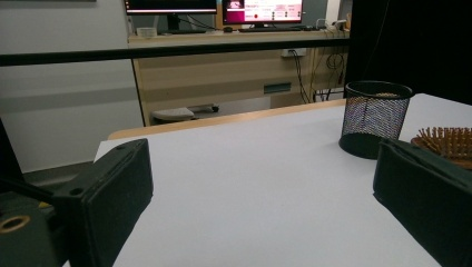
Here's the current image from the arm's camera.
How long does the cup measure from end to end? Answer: 12.5 cm
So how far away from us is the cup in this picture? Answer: 33.6 cm
